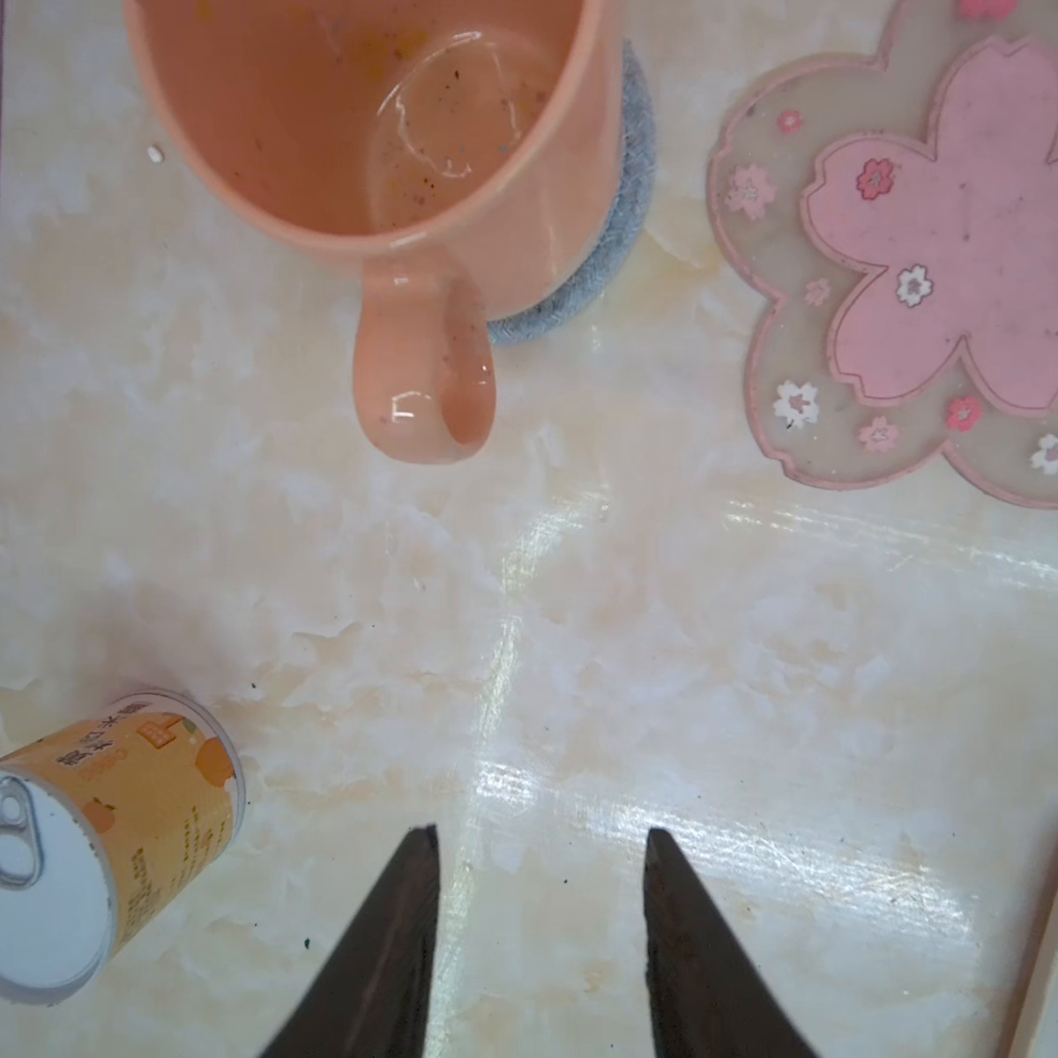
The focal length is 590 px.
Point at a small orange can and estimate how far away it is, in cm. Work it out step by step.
Pixel: (66, 839)
Opposite edges: (2, 757), (154, 914)
Apparent span = sqrt((154 - 2)^2 + (914 - 757)^2) = 219 px
True span ≈ 6.7 cm
Depth = focal length * true span / apparent span = 590 * 6.7 / 219 = 18.1 cm
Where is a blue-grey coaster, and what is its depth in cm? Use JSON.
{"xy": [607, 266], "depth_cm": 18.9}
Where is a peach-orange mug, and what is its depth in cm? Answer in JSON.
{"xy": [406, 134], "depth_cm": 18.6}
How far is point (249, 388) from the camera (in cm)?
22.1
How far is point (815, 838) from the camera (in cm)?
20.2
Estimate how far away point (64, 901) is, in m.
0.184
